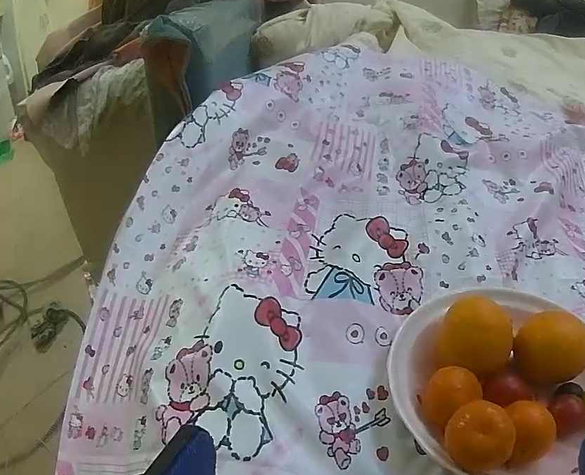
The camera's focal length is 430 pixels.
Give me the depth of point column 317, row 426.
Around 25.8 cm
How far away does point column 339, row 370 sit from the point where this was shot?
Around 29.4 cm
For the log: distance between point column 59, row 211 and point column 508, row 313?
Around 156.2 cm
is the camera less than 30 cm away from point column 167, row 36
No
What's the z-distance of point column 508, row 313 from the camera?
Around 33.0 cm
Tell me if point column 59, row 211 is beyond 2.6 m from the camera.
No
